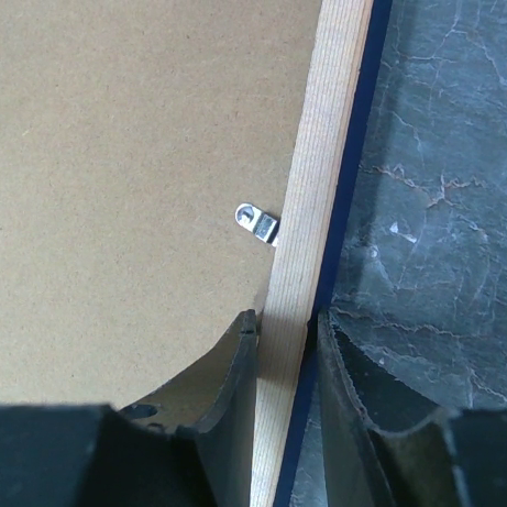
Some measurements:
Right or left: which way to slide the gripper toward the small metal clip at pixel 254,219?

left

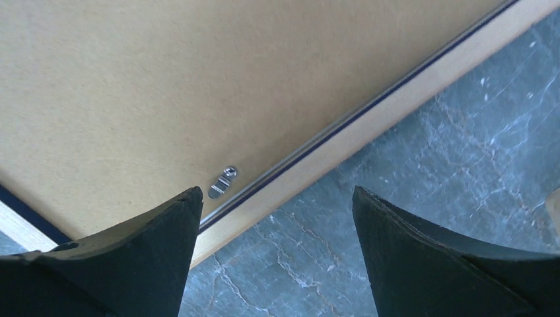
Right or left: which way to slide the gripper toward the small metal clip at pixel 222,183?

left

